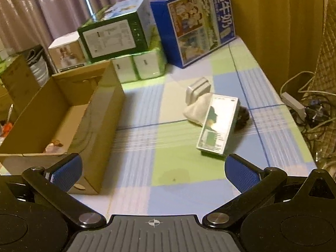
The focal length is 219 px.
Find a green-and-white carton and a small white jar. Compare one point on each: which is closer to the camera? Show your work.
Green-and-white carton: at (218, 124), depth ≈ 39.9 cm
Small white jar: at (197, 88), depth ≈ 50.0 cm
Compare the depths: 39.9 < 50.0
Closer: green-and-white carton
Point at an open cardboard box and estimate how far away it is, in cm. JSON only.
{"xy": [96, 117], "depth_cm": 45.0}
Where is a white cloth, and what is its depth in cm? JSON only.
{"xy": [197, 110], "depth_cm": 46.4}
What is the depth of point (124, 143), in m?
0.50
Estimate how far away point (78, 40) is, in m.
0.68
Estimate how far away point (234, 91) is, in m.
0.54
